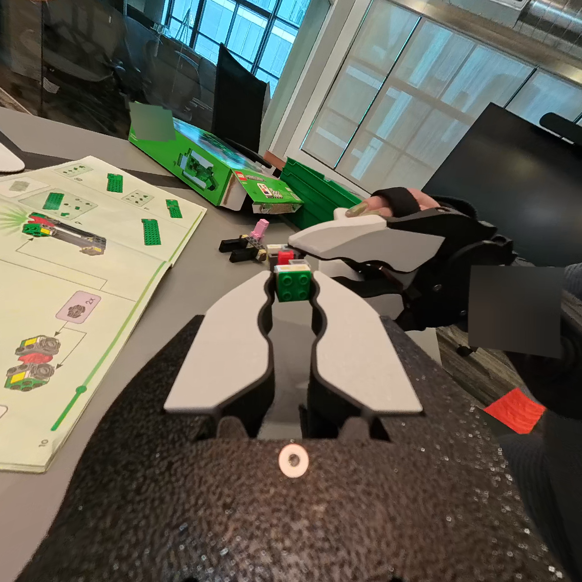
Q: Tell me how far into the scene the surface at x=14, y=67 sits, measured from the camera.
A: 2.33 m
Q: Estimate how far the surface at x=423, y=143 lies from the surface at x=14, y=67 in the physical scene.
A: 4.69 m
Q: Which of these two is further from the camera: the surface at x=147, y=356, the surface at x=578, y=392?
A: the surface at x=147, y=356
